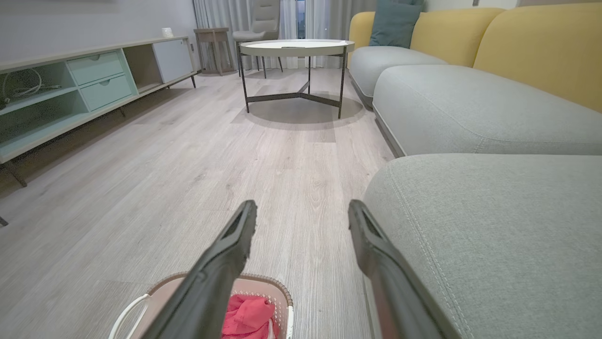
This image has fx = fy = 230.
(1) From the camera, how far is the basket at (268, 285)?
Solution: 0.470 m
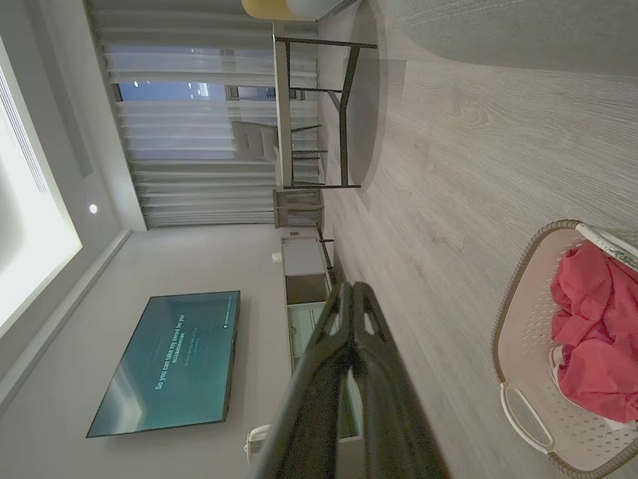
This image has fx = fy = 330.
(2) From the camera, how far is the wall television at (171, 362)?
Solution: 2.479 m
